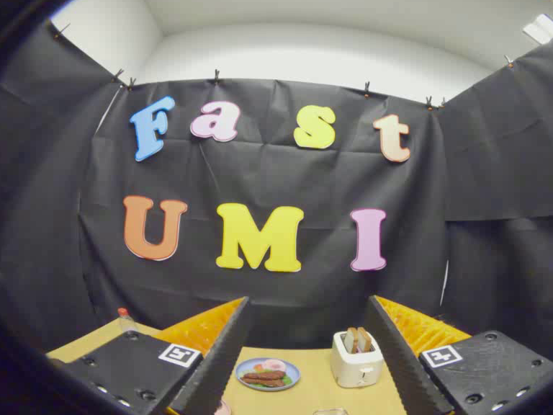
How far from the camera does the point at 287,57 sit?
1.285m

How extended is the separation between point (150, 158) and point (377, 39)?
2000mm

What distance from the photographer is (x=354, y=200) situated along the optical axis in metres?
0.955

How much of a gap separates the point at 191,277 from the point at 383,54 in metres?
2.090

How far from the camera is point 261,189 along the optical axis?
3.171 ft

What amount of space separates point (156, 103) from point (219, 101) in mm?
395

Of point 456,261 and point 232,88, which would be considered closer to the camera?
point 456,261

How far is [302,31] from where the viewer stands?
4.454ft

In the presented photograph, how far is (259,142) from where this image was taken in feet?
3.311

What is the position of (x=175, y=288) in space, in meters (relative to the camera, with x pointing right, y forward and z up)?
(-0.452, 0.882, -0.401)

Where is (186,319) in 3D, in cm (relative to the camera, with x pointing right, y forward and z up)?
(-42.2, 85.6, -56.4)

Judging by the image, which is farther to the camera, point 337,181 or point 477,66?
point 477,66

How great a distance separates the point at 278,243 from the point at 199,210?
366mm

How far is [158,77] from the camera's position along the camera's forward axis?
1338mm

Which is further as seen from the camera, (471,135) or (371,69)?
(371,69)

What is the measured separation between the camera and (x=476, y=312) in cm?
55.4

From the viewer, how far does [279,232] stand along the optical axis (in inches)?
36.85

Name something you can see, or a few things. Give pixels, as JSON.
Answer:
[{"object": "table", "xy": [307, 401]}]
